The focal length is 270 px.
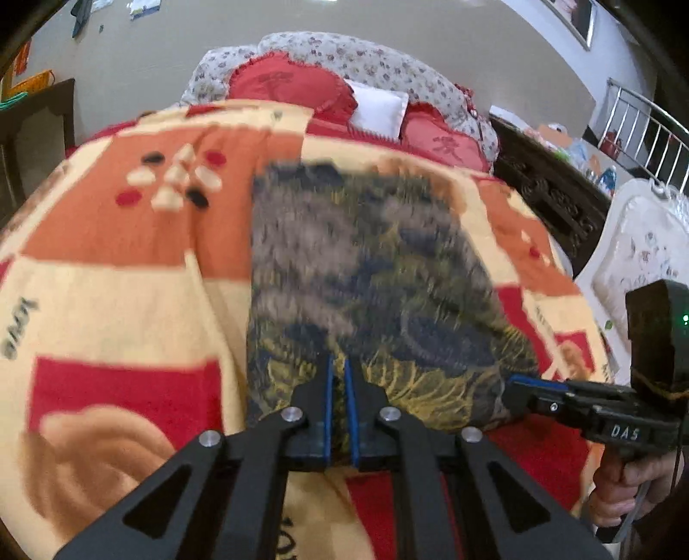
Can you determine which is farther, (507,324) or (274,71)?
(274,71)

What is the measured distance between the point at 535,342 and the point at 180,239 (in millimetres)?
385

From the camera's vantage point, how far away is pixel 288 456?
6.5 cm

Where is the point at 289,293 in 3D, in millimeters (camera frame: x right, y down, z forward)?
(-27, -1, 163)

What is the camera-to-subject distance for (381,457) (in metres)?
0.067

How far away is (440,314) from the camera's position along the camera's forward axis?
181 millimetres

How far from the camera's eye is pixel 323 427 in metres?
0.077

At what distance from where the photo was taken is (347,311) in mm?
164

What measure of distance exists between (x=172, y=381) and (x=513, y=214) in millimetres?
624

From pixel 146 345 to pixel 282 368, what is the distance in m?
0.094

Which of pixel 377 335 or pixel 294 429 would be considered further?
pixel 377 335

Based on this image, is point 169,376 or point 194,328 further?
point 194,328

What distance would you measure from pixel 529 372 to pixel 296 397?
183 mm

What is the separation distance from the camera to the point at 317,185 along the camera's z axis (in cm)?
27.0

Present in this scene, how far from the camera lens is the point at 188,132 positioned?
27.6 cm

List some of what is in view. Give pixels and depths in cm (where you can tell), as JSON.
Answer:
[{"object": "white pillow", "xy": [379, 108], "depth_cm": 70.3}, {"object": "floral quilt", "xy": [388, 56]}]

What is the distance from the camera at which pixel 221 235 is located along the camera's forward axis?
21.4cm

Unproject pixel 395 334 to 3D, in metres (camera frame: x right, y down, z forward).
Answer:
(0.038, 0.024, 0.154)
